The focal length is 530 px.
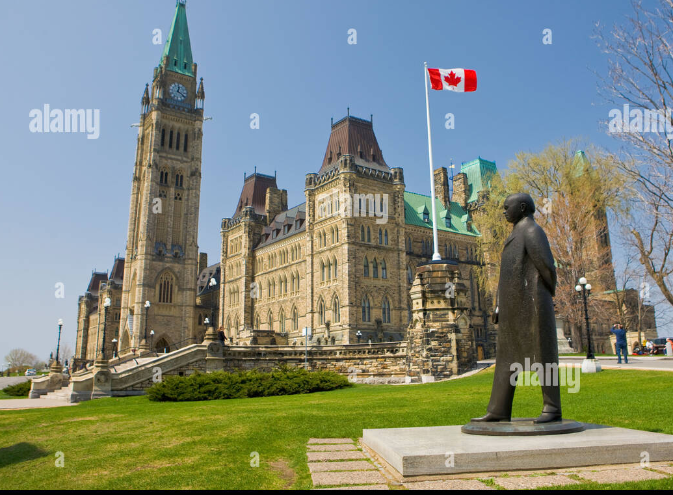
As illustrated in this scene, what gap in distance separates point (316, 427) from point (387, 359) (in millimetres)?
20909

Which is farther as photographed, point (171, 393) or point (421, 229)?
point (421, 229)

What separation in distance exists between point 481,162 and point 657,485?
75.3m

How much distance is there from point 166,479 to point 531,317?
5173mm

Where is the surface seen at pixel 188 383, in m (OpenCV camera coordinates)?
(-5.82, 5.33, 21.01)

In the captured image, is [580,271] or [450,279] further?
[580,271]

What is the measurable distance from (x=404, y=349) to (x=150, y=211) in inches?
2095

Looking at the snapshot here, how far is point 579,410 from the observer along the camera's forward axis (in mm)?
10877

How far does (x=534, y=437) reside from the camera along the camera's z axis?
6538mm

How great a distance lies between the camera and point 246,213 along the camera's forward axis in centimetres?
7040

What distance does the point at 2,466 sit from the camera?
7982mm

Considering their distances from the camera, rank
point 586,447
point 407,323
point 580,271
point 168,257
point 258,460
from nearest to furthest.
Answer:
point 586,447 < point 258,460 < point 580,271 < point 407,323 < point 168,257

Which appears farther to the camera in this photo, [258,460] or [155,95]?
[155,95]

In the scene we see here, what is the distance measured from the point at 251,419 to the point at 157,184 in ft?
226

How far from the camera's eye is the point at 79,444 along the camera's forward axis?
935cm

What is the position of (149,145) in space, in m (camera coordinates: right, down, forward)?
(-27.13, -14.83, 76.99)

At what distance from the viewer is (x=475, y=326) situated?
202 feet

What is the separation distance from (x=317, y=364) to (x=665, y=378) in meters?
19.0

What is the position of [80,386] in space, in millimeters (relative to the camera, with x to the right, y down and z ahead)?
(-11328, 6165, 23880)

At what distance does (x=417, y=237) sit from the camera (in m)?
62.6

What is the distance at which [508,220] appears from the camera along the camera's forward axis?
27.5 ft

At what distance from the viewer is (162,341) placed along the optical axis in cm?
7276

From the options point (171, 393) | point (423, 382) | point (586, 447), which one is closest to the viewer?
point (586, 447)
